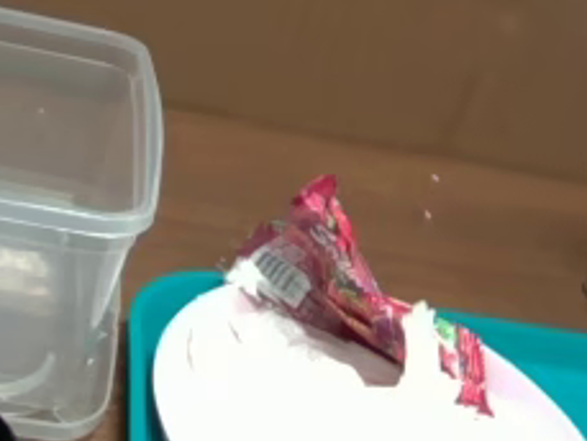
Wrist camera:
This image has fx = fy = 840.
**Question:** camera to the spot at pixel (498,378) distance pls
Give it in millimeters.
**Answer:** 411 mm

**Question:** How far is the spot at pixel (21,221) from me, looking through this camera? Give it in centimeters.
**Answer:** 25.1 cm

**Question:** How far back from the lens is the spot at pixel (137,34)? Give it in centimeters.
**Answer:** 58.8 cm

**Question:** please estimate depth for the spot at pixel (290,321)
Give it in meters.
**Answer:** 0.402 m

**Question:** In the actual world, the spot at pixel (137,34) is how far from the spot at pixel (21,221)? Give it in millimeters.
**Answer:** 364 mm

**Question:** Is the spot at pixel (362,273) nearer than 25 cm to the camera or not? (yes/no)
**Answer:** no

